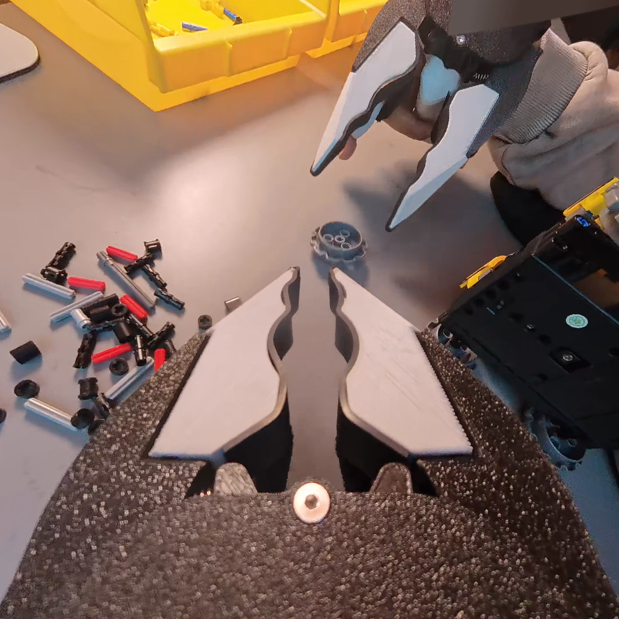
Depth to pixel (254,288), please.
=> Approximately 195 millimetres
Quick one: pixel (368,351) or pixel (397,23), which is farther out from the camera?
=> Pixel (397,23)
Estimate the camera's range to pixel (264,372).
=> Approximately 83 millimetres
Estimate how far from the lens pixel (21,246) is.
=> Approximately 169 millimetres
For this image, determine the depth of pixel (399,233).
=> Approximately 257 millimetres
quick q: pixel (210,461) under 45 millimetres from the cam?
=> No
